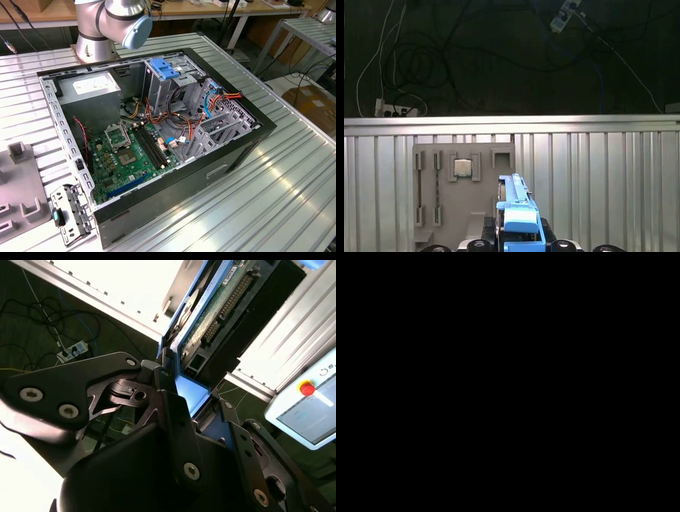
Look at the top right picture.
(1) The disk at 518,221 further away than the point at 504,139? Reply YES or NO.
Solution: NO
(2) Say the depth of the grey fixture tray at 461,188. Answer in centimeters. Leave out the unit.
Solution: 47.2
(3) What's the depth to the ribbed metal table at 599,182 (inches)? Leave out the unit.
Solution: 20.0
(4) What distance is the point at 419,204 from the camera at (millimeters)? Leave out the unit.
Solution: 456
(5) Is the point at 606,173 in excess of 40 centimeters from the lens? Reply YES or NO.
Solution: YES
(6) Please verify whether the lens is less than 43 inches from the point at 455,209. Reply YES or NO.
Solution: YES
